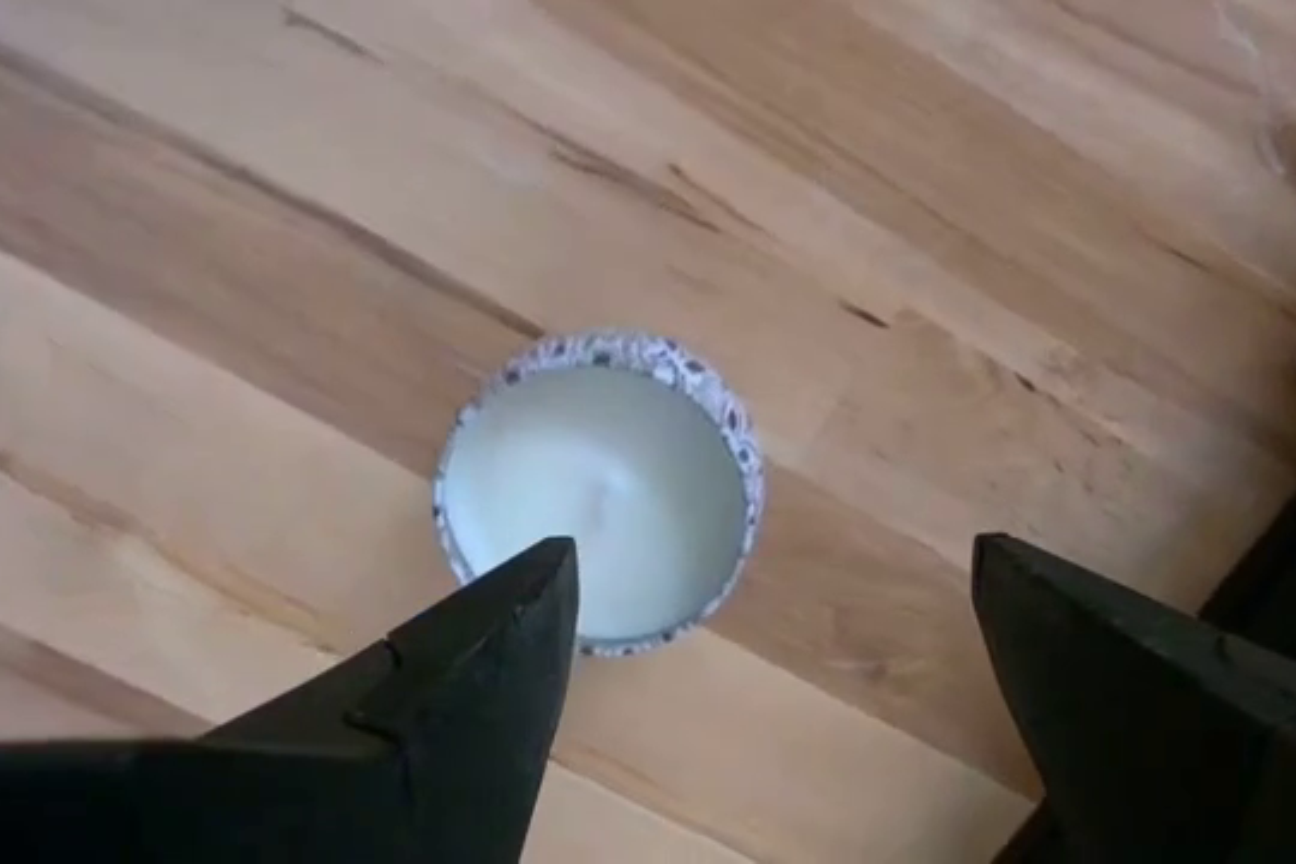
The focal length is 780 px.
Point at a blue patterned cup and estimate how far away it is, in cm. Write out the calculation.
Location: (601, 452)
Opposite edges: (468, 404), (742, 563)
Span in pixels = √((742 - 468)² + (563 - 404)²) = 317 px
Actual span ≈ 5.7 cm
Depth = focal length · actual span / span in pixels = 780 · 5.7 / 317 = 14.0 cm
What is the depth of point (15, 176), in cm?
16.6
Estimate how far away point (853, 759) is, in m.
0.197
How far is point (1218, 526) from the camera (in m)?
0.179
